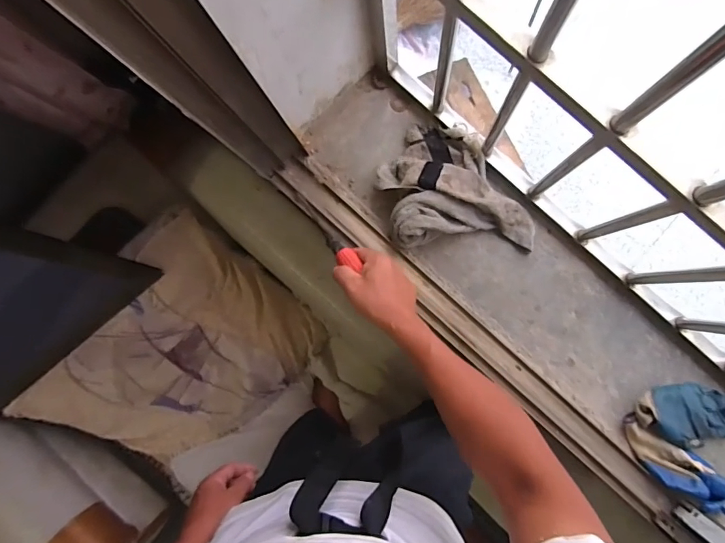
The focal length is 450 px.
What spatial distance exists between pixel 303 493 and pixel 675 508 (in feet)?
1.898

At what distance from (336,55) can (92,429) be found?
40.51 inches

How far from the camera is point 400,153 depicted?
72.0cm

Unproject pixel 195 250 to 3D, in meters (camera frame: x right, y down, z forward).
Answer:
(-0.382, -0.049, 1.086)

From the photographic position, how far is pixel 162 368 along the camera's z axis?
3.577 feet

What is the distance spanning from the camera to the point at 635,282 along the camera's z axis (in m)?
0.652

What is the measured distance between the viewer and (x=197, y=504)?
576 mm

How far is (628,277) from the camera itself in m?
0.661

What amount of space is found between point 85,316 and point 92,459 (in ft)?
1.204

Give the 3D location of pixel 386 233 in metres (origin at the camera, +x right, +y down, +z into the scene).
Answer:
(0.041, -0.061, 0.716)

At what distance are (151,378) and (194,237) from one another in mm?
340

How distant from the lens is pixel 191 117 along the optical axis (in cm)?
46.6

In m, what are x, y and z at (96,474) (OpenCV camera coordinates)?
(-0.665, 0.515, 1.194)

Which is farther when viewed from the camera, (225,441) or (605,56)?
(605,56)

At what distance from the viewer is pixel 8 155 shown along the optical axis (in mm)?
982

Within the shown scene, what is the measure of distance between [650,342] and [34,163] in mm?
1254

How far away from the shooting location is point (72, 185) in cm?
109.7

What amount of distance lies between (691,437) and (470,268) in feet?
1.385

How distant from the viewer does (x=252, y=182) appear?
34.88 inches

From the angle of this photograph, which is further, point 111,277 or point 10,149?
point 111,277

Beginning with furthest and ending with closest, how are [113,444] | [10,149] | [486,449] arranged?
[113,444] → [10,149] → [486,449]

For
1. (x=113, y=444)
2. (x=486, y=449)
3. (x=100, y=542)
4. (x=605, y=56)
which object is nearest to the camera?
(x=486, y=449)

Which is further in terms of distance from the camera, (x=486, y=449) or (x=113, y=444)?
(x=113, y=444)
